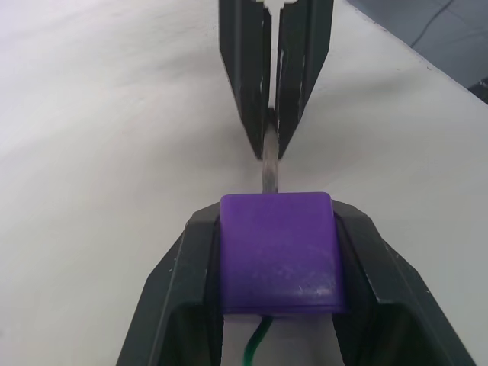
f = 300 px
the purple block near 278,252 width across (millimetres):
28
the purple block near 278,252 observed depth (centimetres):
7.1
